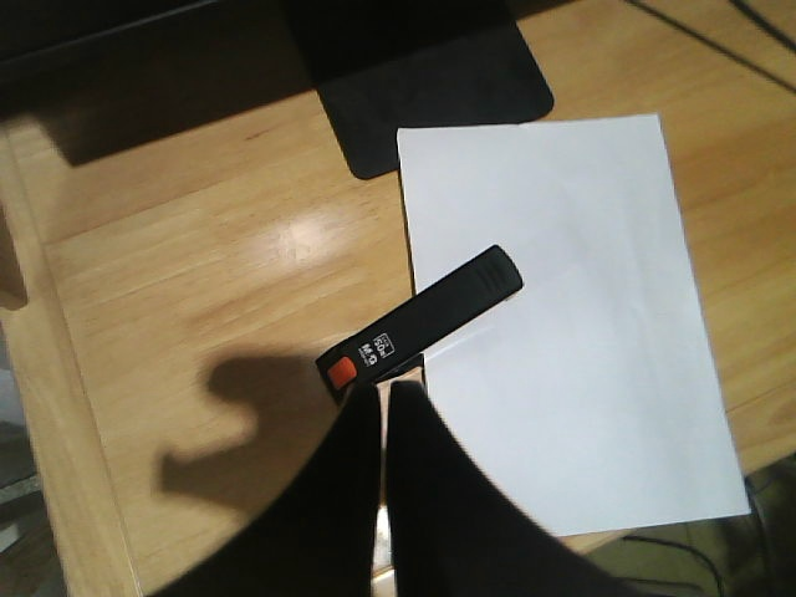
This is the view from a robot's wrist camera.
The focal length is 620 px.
[INFO] breadth of the stapler: 1.2in
[INFO] the stapler depth: 15.0in
[INFO] the stapler length estimate: 5.7in
